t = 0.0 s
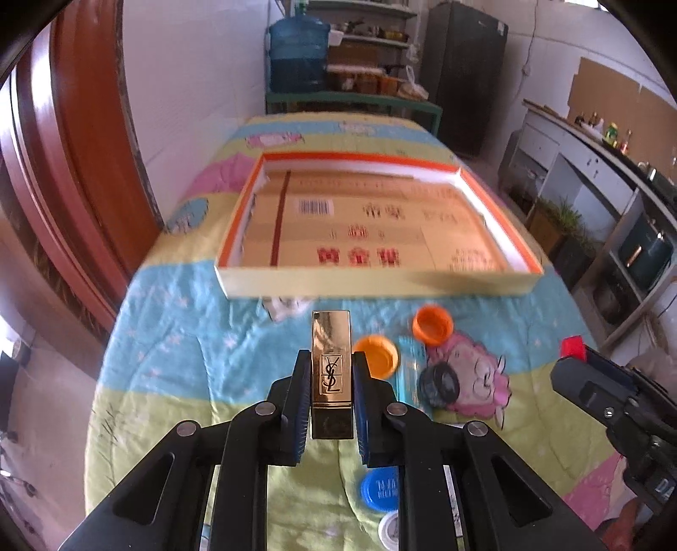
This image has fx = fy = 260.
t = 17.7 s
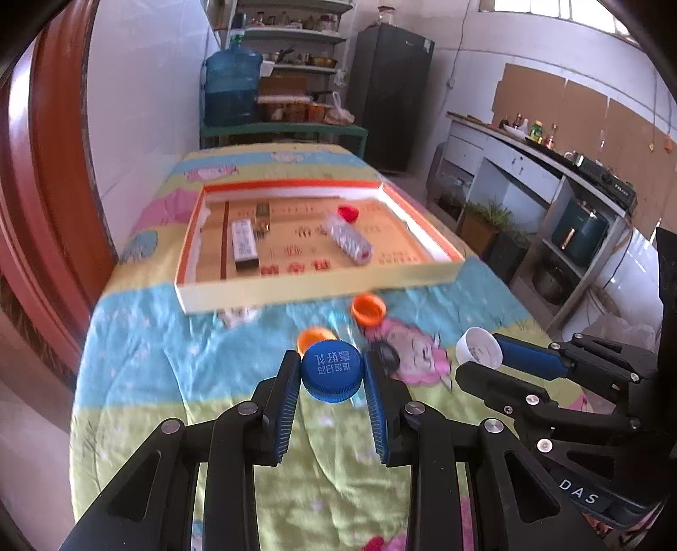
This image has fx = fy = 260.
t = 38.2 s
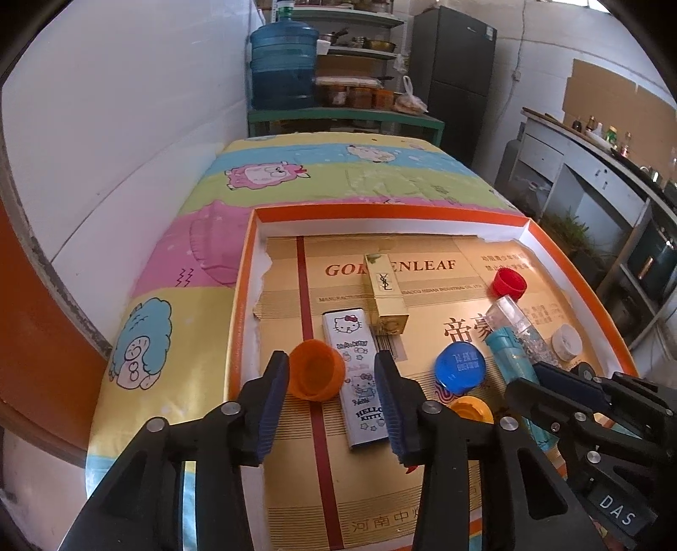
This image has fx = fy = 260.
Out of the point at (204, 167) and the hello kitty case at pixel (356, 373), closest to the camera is the hello kitty case at pixel (356, 373).
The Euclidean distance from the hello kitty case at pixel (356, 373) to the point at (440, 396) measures 5.1 cm.
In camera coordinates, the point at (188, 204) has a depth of 27.8 cm.
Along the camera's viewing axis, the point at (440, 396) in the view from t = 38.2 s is 12.8 cm out.
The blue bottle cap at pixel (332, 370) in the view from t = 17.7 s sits 11.4 cm from the camera.
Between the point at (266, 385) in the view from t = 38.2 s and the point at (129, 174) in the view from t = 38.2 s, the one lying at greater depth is the point at (129, 174) in the view from t = 38.2 s.
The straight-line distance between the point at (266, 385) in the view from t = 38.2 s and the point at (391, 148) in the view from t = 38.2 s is 51.4 cm.
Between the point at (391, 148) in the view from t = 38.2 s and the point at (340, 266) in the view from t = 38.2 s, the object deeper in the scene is the point at (391, 148) in the view from t = 38.2 s.
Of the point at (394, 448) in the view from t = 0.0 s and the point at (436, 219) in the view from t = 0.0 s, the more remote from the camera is the point at (436, 219) in the view from t = 0.0 s.
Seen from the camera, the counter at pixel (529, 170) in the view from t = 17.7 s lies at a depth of 87.8 cm.
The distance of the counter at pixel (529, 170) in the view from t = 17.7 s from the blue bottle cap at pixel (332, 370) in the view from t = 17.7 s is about 134.2 cm.
